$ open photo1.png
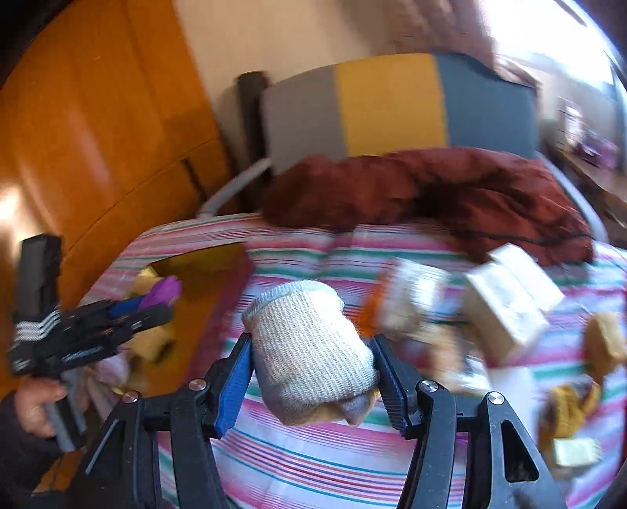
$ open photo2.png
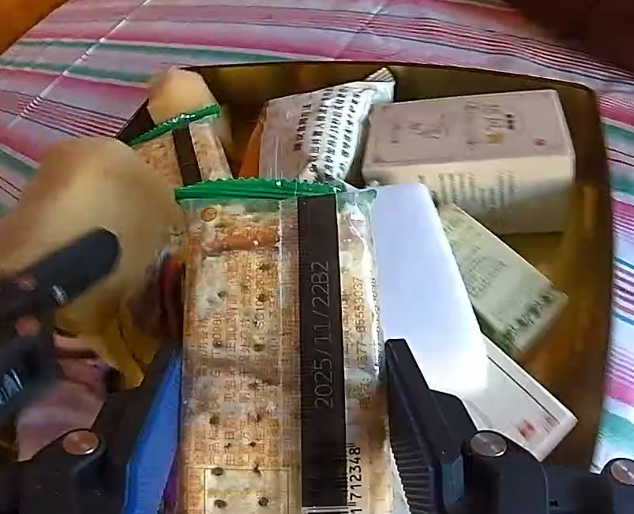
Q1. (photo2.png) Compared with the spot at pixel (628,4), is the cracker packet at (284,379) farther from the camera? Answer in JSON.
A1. {"value": false}

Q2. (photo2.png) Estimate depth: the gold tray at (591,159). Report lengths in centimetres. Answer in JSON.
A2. {"value_cm": 20.6}

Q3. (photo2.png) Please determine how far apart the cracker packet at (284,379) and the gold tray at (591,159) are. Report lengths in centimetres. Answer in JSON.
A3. {"value_cm": 18.7}

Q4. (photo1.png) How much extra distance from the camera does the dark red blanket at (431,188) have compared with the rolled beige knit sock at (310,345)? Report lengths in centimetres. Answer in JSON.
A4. {"value_cm": 22.5}

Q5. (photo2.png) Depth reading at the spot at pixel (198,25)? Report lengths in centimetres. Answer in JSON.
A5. {"value_cm": 45.0}

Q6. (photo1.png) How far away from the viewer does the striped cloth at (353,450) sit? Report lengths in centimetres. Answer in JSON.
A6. {"value_cm": 16.7}

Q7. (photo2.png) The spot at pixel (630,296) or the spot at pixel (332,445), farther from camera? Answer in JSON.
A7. {"value": "spot at pixel (630,296)"}

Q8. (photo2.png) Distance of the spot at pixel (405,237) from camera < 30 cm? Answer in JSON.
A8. {"value": true}

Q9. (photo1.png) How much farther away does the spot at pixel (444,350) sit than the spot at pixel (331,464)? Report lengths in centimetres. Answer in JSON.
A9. {"value_cm": 2.7}

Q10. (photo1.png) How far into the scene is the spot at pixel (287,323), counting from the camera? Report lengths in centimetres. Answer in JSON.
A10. {"value_cm": 11.1}

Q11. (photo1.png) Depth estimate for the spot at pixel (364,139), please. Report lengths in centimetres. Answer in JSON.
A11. {"value_cm": 77.3}

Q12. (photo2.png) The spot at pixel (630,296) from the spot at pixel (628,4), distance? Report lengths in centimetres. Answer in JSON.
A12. {"value_cm": 19.6}

